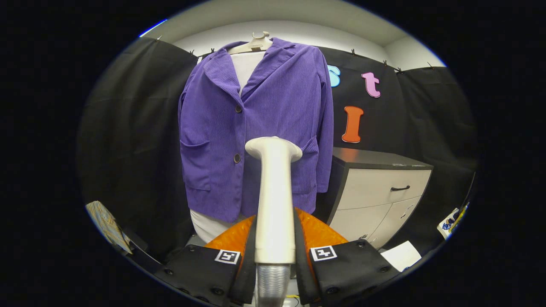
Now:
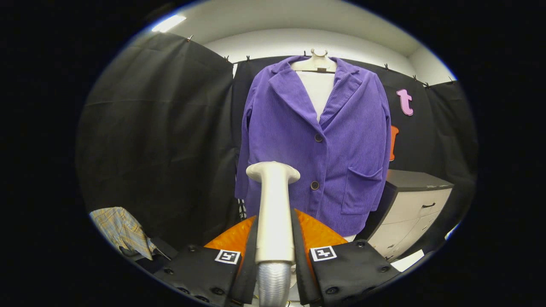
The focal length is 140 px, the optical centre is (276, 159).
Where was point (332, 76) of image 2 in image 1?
[264, 52]
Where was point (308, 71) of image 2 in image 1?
[243, 52]
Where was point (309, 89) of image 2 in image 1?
[238, 67]
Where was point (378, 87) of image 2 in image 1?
[317, 58]
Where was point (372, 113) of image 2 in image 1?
[302, 80]
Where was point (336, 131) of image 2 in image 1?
[259, 101]
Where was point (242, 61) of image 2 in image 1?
[206, 53]
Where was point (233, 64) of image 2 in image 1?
[198, 57]
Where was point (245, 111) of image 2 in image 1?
[181, 96]
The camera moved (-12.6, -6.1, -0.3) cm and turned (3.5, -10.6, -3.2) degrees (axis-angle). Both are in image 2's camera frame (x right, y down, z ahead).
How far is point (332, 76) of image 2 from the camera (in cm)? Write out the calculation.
Match in image 1: (264, 52)
Lens distortion: too large to triangulate
Estimated depth ≈ 32.0 cm
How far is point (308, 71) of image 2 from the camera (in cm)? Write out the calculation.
Match in image 1: (243, 52)
Lens distortion: too large to triangulate
Estimated depth ≈ 35.5 cm
